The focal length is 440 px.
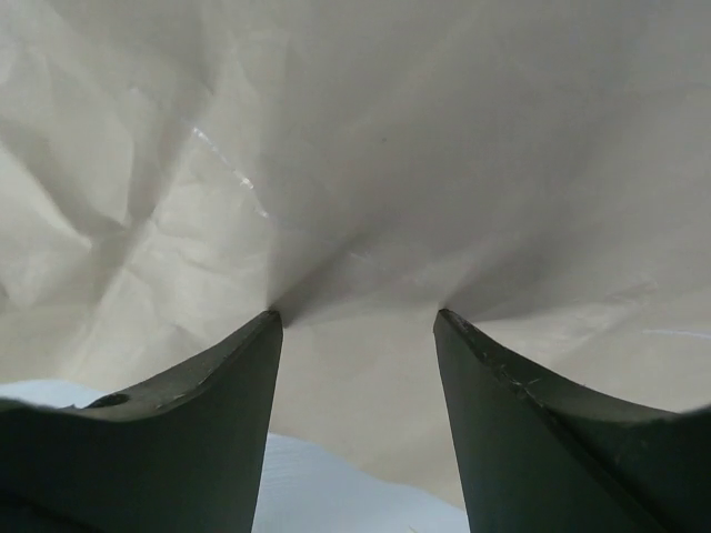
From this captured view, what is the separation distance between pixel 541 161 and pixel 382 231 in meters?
0.048

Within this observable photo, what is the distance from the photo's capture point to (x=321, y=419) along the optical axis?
20.1 cm

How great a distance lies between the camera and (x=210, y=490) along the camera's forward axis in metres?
0.080

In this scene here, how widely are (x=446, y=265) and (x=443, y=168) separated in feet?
0.111

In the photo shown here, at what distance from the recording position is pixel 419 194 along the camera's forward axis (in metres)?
0.121

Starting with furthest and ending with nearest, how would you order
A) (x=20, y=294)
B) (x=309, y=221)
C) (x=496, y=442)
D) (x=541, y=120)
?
1. (x=20, y=294)
2. (x=309, y=221)
3. (x=541, y=120)
4. (x=496, y=442)

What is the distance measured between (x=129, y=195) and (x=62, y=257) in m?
0.043

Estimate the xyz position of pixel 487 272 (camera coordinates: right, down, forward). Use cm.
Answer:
(4.2, 0.3, 13.7)

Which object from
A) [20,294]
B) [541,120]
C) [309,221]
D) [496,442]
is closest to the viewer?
[496,442]

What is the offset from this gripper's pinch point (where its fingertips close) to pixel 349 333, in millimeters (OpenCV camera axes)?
(-1, 10, 12)

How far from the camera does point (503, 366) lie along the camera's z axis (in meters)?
0.091

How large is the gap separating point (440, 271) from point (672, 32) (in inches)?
3.19

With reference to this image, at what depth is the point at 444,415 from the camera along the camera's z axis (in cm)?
19.0

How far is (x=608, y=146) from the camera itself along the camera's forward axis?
108mm

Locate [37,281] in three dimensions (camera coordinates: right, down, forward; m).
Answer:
(-0.118, 0.007, 0.159)

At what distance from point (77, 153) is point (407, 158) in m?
0.096

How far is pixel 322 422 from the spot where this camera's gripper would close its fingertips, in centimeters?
8.0

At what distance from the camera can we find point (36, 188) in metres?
0.135

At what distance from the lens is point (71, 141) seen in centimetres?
12.4

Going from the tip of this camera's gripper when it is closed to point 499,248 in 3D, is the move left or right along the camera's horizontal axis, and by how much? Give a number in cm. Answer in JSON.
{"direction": "right", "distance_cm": 4.5}

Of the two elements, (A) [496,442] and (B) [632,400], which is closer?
(A) [496,442]

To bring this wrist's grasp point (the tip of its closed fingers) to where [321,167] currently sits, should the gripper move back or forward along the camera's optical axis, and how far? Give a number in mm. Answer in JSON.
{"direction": "back", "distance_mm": 30}

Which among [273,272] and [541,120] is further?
[273,272]

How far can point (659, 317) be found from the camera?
0.142 m

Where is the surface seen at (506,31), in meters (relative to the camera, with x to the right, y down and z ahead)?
(0.033, -0.051, 0.094)

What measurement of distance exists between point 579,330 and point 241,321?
0.122 metres
